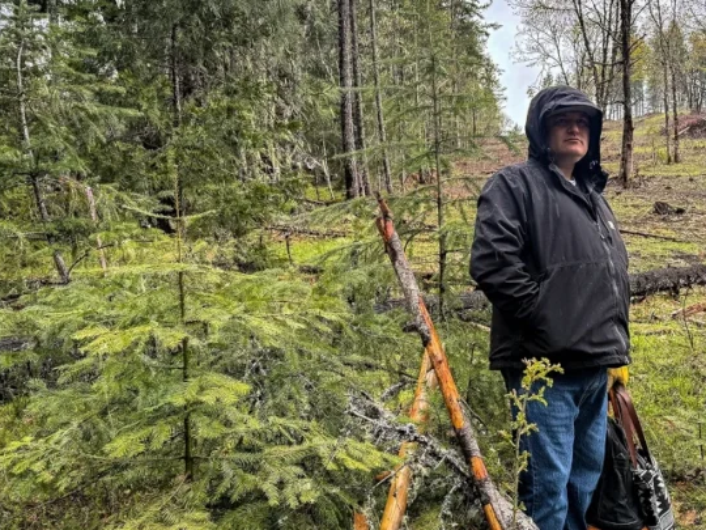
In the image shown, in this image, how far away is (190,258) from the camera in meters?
2.33

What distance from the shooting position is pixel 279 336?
2303mm

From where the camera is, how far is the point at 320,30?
17.3 meters

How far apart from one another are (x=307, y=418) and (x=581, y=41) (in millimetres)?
33271

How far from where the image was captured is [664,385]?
5089 millimetres

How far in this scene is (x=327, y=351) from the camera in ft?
8.51

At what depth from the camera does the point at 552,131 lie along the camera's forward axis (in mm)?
2513

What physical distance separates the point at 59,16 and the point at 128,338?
390 inches

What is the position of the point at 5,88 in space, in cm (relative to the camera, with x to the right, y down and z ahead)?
(-294, -150, 459)

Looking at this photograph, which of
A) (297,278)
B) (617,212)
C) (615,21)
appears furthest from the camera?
(615,21)

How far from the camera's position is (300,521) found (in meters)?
2.28

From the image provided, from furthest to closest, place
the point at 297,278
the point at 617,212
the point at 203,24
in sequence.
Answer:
the point at 617,212, the point at 203,24, the point at 297,278

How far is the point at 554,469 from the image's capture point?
7.69 ft

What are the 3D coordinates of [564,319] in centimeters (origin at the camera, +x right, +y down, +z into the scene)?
(88, 23, 222)

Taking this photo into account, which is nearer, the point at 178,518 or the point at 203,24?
the point at 178,518

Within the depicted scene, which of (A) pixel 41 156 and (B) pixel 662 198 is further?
(B) pixel 662 198

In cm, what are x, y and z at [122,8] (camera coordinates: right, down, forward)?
(-408, -454, 955)

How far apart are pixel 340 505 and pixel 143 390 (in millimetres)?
1052

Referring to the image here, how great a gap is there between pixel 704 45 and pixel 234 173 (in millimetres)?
39528

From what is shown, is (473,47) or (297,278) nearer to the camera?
(297,278)

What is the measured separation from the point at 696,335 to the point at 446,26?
5091 millimetres

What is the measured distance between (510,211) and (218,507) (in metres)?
1.85

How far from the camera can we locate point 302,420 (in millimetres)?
2387
